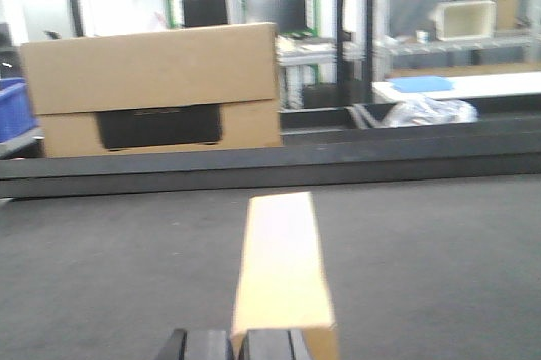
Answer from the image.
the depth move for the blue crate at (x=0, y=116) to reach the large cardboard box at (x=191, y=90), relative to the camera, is closer
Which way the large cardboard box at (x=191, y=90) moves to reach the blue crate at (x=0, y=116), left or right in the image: left.
